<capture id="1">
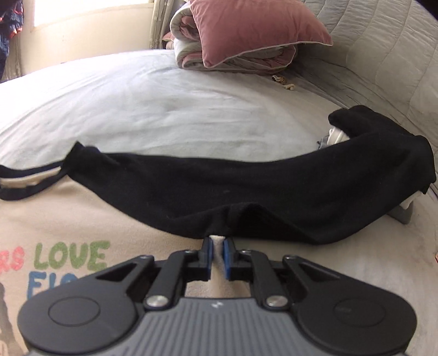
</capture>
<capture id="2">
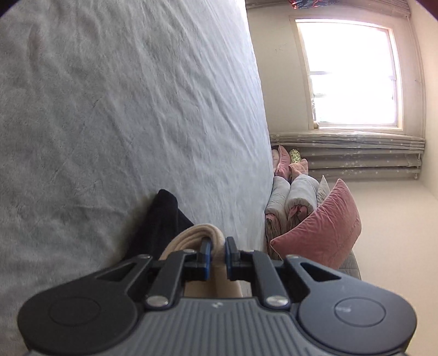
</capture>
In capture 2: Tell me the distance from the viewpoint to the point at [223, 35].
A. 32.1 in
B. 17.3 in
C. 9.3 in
B.
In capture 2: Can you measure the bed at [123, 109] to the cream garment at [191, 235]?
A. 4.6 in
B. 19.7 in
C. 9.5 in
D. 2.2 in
A.
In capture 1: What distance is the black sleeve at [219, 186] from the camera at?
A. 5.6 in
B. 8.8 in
B.
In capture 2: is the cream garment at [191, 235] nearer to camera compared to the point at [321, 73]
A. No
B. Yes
B.
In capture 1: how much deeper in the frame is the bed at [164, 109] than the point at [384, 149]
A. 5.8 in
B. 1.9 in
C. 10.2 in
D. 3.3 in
A.
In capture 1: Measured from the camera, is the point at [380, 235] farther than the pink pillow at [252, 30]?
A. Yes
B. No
B.
